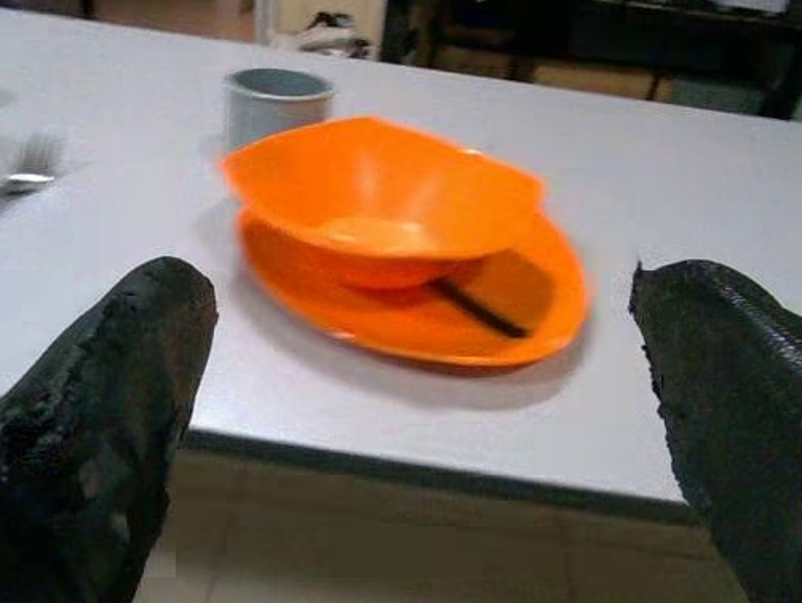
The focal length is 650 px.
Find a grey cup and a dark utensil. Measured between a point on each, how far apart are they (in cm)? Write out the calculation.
Grey cup: pixel (278, 104), depth: about 43.9 cm
Dark utensil: pixel (475, 309), depth: about 36.8 cm
Difference in the image plane: about 17.9 cm
Depth difference = 43.9 - 36.8 = 7.1 cm
Distance = sqrt(difference in the image plane^2 + depth difference^2) = sqrt(17.9^2 + 7.1^2) = 19.3 cm
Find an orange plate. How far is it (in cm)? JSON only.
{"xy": [540, 303], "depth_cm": 38.0}
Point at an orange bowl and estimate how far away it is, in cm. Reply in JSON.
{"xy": [382, 199], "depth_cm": 43.1}
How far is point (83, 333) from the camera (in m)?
0.070
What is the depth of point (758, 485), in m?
0.071
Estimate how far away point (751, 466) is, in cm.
7.2
